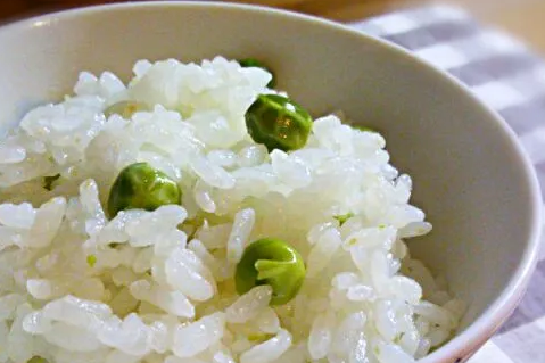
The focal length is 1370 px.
1. Where along the depth axis is the green pea seen at (141, 189), counting from the camera? In centimeters, please.
19.6 cm
2. From end to end, how long is the green pea seen at (141, 189)? In centimeters, please.
1.0 cm
